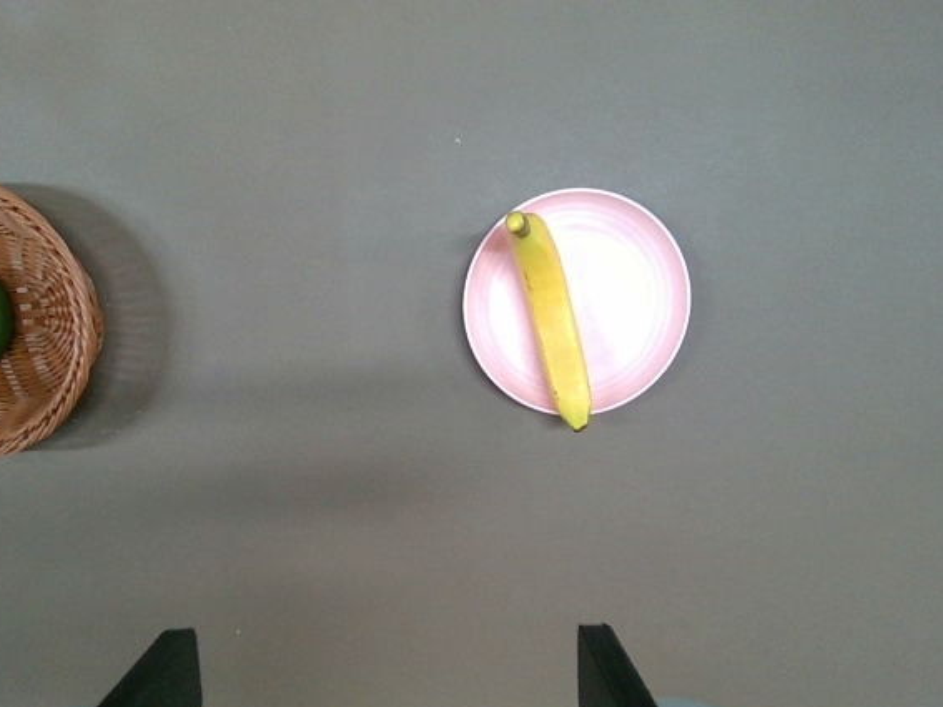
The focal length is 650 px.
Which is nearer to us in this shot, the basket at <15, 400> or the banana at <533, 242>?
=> the banana
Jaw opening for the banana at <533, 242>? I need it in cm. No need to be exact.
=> 3 cm
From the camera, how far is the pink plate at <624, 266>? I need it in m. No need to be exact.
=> 0.57 m
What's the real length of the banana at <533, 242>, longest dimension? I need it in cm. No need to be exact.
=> 19 cm
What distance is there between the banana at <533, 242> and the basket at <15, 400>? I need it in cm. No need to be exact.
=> 51 cm
